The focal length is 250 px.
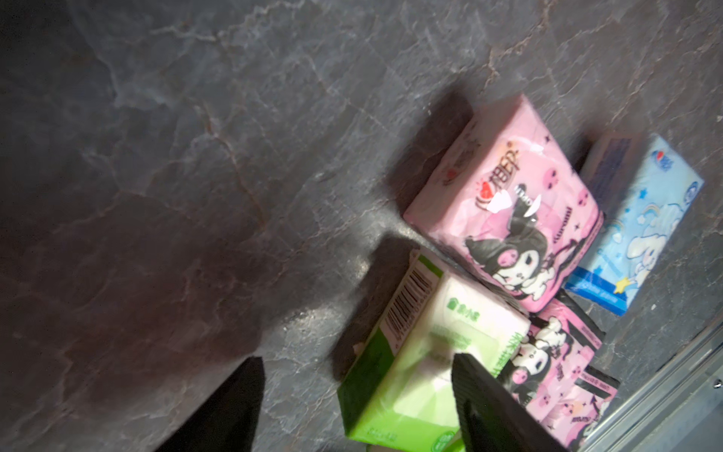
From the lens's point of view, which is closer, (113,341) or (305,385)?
(113,341)

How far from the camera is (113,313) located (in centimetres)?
8.7

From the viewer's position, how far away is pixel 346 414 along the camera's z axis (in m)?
0.106

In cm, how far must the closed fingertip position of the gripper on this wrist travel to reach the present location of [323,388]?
3.8

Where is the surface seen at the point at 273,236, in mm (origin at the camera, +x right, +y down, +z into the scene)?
(-32, 4, 96)

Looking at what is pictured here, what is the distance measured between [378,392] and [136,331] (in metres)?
0.090

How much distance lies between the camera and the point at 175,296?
9.1 centimetres

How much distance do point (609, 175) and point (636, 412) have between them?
0.826ft

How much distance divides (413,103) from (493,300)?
0.079m

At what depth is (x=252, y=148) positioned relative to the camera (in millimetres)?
87

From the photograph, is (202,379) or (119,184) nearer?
(119,184)

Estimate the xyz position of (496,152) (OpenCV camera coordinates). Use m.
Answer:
(0.045, -0.022, 0.084)

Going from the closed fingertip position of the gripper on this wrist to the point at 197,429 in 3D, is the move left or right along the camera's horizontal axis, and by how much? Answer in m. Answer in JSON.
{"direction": "left", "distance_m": 0.040}

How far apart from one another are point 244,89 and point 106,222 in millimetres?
59

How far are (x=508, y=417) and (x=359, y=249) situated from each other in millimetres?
68

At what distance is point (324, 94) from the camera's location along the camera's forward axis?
8.9cm

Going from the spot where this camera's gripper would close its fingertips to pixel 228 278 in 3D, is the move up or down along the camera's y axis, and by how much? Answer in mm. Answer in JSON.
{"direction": "up", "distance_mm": 31}

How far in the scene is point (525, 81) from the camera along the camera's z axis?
0.366 feet

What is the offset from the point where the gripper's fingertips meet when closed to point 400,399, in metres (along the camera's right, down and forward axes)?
(0.016, 0.012, 0.002)

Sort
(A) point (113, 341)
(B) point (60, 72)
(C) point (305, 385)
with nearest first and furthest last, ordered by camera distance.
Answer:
(B) point (60, 72) → (A) point (113, 341) → (C) point (305, 385)

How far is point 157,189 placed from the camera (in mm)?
82

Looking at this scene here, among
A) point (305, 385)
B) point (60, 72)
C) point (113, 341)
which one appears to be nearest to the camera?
point (60, 72)

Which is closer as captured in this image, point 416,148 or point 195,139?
point 195,139

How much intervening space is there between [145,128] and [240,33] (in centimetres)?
4.0

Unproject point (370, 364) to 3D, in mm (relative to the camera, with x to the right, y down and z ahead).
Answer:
(5, 55, 107)

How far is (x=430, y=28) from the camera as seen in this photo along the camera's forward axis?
9.4 centimetres

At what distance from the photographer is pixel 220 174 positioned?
0.086 m
